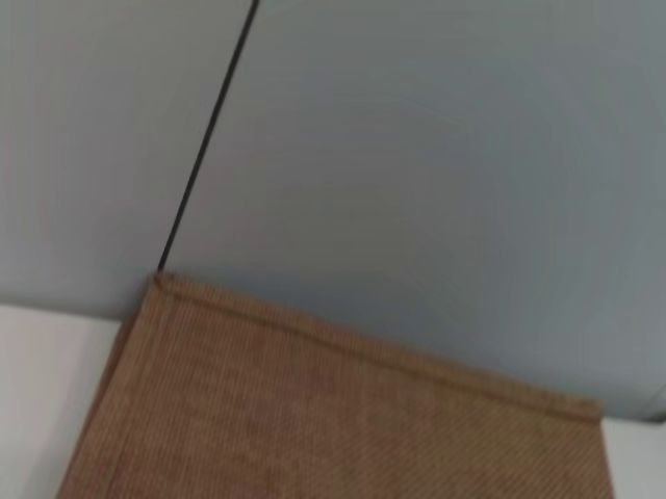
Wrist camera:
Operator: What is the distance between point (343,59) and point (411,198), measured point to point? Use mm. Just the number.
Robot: 109
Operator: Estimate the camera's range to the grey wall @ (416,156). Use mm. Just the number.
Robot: 415
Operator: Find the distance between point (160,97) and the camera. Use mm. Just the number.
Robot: 382
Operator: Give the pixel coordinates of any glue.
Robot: Not in the image.
